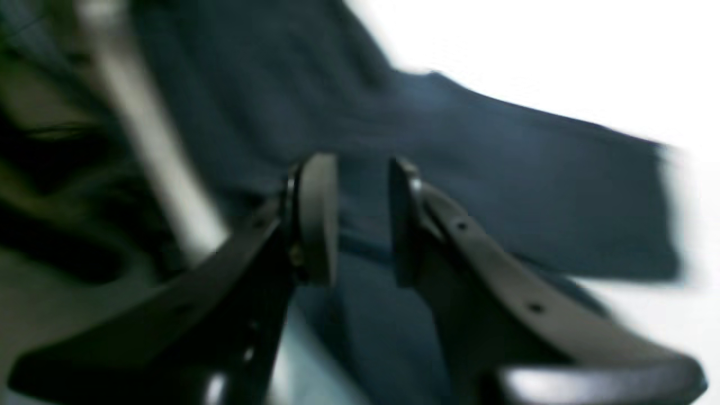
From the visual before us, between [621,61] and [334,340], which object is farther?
[621,61]

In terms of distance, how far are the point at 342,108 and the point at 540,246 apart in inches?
6.04

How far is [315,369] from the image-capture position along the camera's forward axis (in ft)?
0.509

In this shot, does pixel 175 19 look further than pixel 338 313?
Yes

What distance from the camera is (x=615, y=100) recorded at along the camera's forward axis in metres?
0.223

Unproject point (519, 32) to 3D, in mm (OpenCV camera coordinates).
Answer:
(126, -135, 243)

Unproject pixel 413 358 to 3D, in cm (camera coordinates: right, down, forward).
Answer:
(2.7, 8.0, 15.9)

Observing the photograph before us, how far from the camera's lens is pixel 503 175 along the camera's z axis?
0.654 ft

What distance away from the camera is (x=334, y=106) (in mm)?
213

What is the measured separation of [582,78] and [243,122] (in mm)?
249

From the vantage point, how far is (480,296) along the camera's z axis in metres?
0.064

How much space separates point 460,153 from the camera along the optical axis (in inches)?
8.02

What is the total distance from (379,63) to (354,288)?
0.529 ft

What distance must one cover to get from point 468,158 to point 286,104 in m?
0.129

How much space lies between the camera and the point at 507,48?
0.237 m

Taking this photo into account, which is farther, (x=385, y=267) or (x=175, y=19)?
(x=175, y=19)

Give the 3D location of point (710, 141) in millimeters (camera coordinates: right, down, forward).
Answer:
(249, -44, 215)

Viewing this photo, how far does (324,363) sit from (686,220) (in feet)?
0.787

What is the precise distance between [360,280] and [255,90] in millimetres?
148

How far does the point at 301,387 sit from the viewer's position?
152 mm

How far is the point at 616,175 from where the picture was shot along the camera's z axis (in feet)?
0.667
